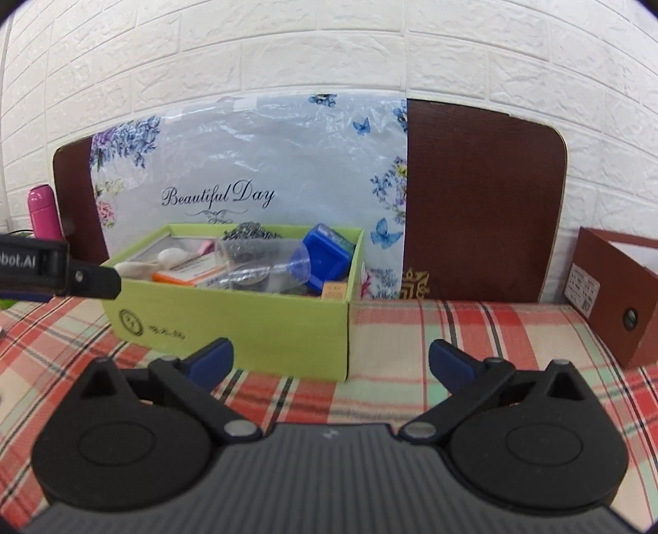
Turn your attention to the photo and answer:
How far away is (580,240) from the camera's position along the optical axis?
31.6cm

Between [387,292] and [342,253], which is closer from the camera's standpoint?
[342,253]

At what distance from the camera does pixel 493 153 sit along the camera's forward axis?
0.30 m

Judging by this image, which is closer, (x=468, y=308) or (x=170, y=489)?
(x=170, y=489)

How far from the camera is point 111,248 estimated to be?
43.1cm

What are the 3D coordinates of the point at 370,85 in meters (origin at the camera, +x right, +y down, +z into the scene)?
(0.047, -0.209, 0.309)

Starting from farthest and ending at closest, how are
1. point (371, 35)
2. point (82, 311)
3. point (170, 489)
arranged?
point (82, 311)
point (371, 35)
point (170, 489)

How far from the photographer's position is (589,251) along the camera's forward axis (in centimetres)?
29.5

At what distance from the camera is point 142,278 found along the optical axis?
267 mm

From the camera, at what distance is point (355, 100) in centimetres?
30.1

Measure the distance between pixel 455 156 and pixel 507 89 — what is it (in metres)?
0.12

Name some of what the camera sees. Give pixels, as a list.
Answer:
- brown paper box (617, 288)

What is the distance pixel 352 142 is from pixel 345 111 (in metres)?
0.04

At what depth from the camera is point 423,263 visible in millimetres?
366

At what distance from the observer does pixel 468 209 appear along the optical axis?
0.33 meters

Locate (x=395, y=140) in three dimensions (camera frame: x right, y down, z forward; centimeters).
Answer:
(7.2, -13.8, 31.2)

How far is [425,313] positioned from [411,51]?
0.31m

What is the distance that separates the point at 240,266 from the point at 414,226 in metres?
0.20
